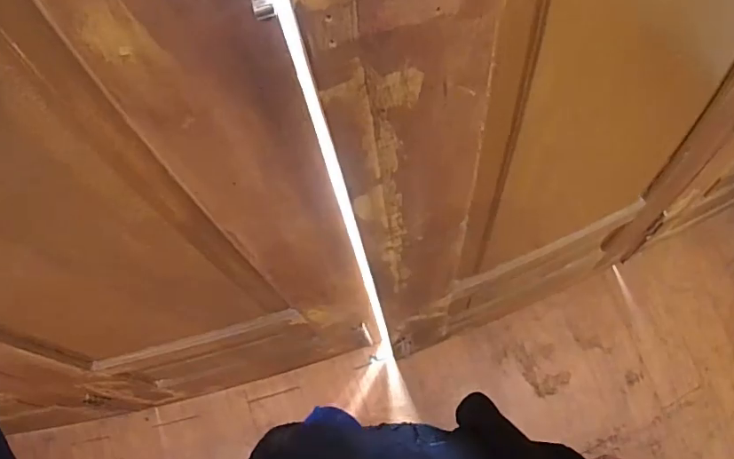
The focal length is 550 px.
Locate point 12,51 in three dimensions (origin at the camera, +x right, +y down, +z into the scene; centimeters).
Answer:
(-22.1, -10.6, 27.5)

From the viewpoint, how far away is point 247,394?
141.4cm

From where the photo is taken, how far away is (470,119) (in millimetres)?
439

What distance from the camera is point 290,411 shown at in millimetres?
1370

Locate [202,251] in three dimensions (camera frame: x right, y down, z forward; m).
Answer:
(-0.186, 0.026, 0.602)

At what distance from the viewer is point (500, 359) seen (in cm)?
139.9

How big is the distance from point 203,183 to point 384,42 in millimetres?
239

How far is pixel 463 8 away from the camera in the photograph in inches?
12.32

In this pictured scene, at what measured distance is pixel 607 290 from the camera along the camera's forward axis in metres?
1.441

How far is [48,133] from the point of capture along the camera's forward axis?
1.157ft

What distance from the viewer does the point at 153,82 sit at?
0.334 metres

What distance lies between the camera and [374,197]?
506 millimetres

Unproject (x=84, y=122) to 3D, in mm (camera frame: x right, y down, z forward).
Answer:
(-209, -76, 359)
